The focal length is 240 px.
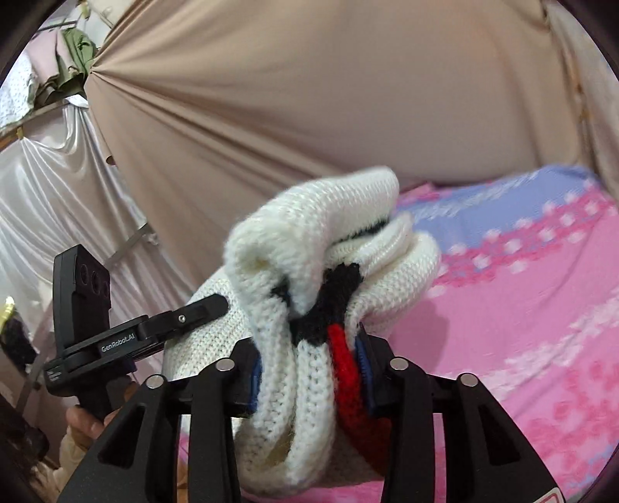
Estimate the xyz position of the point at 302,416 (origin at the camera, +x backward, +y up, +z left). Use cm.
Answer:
(-7.3, -5.6, 0.3)

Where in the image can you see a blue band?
(503, 201)

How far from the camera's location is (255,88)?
18.40 inches

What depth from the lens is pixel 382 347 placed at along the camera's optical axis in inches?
3.62

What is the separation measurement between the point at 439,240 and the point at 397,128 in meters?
0.302

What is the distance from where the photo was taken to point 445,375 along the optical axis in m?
0.310

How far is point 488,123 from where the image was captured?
42.1cm

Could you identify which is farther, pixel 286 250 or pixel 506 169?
pixel 506 169

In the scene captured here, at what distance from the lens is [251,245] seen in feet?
0.276

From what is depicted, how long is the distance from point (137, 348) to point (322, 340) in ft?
0.436

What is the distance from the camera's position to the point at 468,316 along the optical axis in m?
0.358

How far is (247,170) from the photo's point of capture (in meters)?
0.628

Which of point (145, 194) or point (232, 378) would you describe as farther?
point (145, 194)

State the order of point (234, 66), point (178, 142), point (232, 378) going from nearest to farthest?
1. point (232, 378)
2. point (234, 66)
3. point (178, 142)

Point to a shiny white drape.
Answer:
[50, 194]

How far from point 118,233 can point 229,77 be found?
0.734 m

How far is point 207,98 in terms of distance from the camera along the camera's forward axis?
48.9 cm

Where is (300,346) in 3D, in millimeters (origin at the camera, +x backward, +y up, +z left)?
(-87, -32, 3)

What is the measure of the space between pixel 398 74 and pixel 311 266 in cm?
59.3
